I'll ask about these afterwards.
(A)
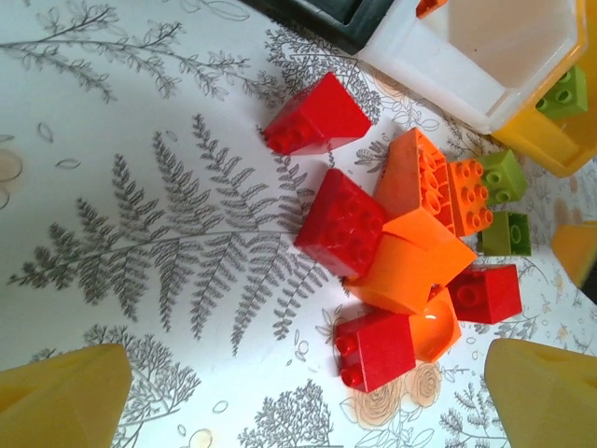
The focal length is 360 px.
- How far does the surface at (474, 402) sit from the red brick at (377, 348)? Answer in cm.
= 12.1
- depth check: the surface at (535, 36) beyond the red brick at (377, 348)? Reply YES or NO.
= YES
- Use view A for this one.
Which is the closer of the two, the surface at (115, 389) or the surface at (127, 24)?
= surface at (115, 389)
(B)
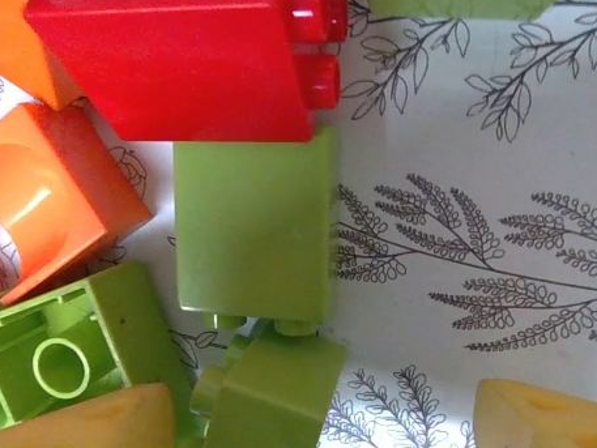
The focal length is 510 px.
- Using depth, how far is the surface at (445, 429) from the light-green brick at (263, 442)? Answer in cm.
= 4.6
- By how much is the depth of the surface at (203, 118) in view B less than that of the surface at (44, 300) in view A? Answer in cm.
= 2.8
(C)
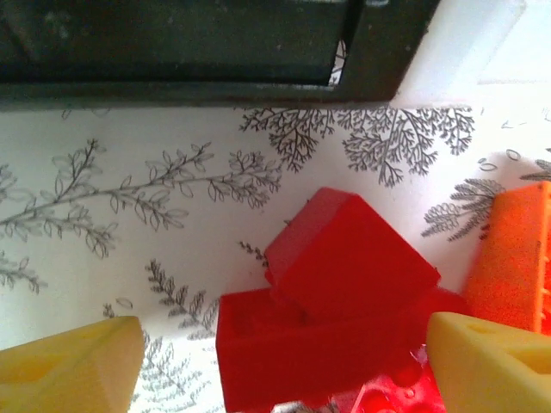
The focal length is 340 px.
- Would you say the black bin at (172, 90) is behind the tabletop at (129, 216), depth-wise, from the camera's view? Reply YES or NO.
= NO
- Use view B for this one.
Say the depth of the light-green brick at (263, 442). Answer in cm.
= 9.1
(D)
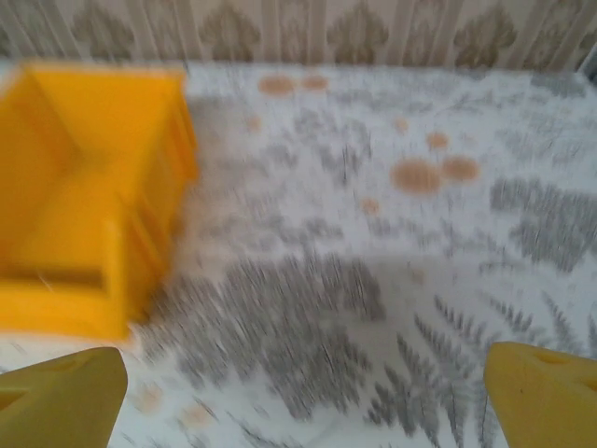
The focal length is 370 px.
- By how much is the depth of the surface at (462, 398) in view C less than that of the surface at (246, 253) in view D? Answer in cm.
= 18.0
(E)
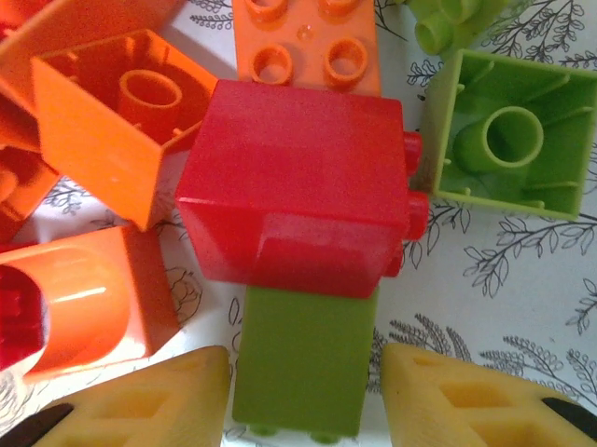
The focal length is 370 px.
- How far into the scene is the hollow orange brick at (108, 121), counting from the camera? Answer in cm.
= 6.9
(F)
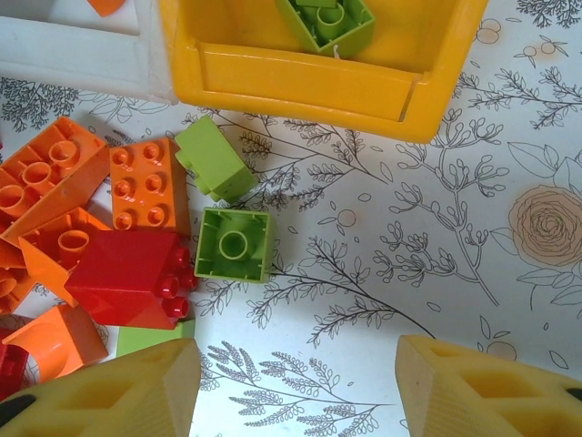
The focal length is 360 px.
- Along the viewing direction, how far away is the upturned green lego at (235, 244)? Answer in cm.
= 16.8
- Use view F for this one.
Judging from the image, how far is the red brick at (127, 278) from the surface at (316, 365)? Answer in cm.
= 9.4
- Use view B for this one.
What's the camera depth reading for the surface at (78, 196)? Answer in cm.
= 10.4
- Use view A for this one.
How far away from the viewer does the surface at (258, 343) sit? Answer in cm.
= 16.0
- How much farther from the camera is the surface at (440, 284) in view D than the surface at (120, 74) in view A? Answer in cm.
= 10.3
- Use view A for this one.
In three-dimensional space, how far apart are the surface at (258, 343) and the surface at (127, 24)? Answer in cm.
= 14.2
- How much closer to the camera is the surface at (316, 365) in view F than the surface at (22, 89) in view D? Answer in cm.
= 8.2
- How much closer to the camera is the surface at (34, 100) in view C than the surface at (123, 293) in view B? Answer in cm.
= 4.2
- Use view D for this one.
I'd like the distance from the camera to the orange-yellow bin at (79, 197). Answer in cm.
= 28.4
